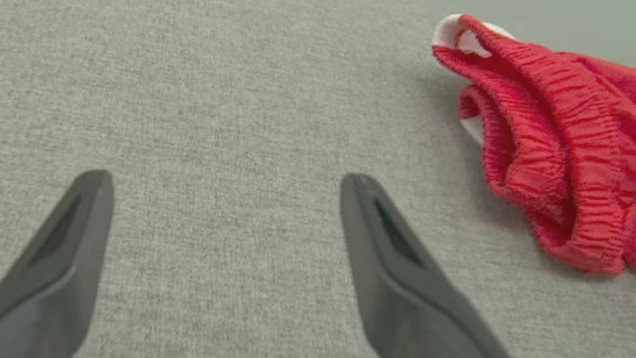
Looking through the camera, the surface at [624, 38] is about 85.8 cm away.
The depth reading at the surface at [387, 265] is 8.7 cm.
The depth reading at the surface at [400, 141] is 25.2 cm.
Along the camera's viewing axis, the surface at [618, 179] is 21.8 cm out.
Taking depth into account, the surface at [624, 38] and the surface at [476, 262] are 76.9 cm apart.
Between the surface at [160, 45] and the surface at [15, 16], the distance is 6.4 cm.
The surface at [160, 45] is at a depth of 24.5 cm.
